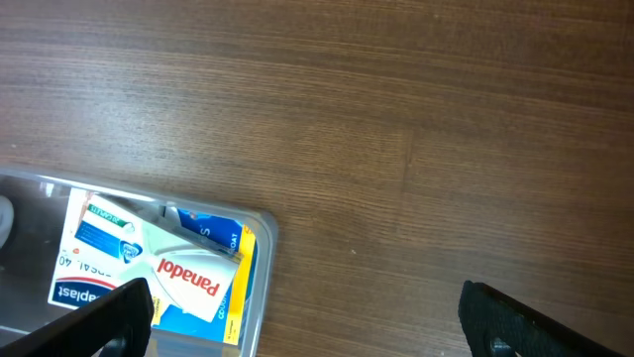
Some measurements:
Side of the container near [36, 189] with respect to the end effector: left or right?
Left.

Given the gripper's current pointing direction, how far ahead of the fingertips is the container? No need to be exact.
21 centimeters.

